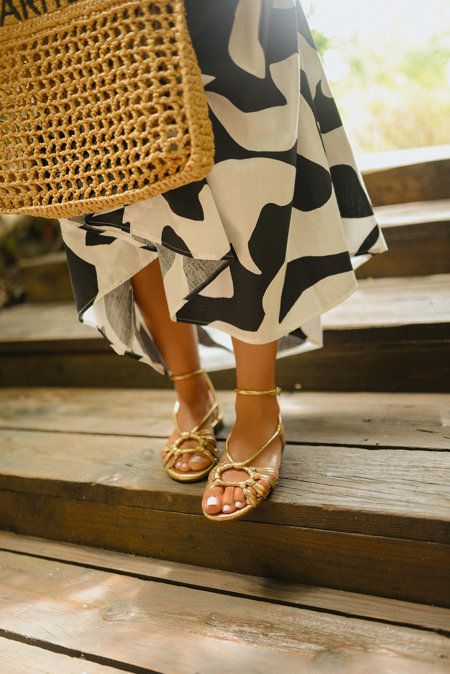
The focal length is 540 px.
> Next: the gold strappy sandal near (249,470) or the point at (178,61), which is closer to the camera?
It looks like the point at (178,61) is nearer.
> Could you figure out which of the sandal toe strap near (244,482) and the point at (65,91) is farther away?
That's the sandal toe strap near (244,482).
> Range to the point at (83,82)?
Looks like 21.2 inches.
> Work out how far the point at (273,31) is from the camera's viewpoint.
Estimated at 24.1 inches.
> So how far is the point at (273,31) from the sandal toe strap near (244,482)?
approx 20.9 inches
